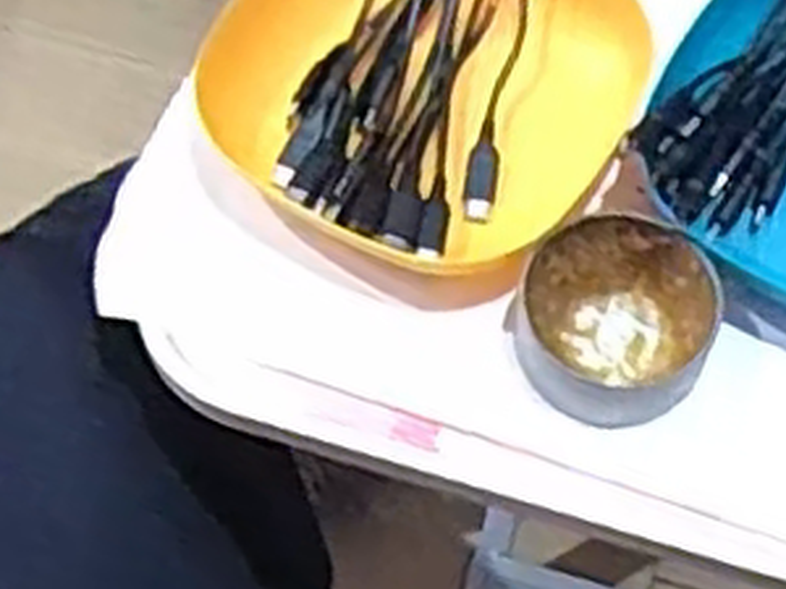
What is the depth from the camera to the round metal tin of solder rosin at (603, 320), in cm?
48.0
